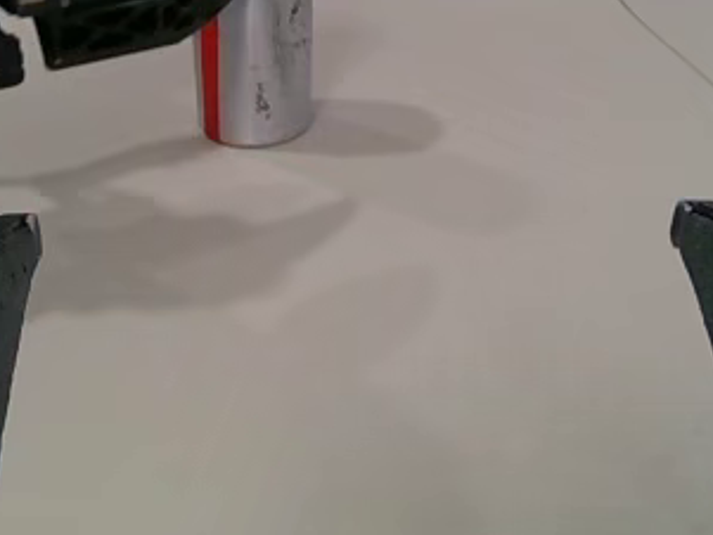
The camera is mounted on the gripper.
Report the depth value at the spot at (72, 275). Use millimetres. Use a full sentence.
Measured from the camera, the spot at (72, 275) is 316 mm away.

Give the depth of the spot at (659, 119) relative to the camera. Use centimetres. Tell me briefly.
The spot at (659, 119) is at a depth of 44.3 cm.

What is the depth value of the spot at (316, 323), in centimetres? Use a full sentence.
In camera coordinates, the spot at (316, 323) has a depth of 30.4 cm.

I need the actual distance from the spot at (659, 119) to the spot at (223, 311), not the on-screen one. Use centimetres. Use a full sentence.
The direct distance between the spot at (659, 119) and the spot at (223, 311) works out to 24.6 cm.

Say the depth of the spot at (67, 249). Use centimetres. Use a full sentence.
Measured from the camera, the spot at (67, 249) is 33.0 cm away.

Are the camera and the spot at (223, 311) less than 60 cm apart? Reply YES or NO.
YES

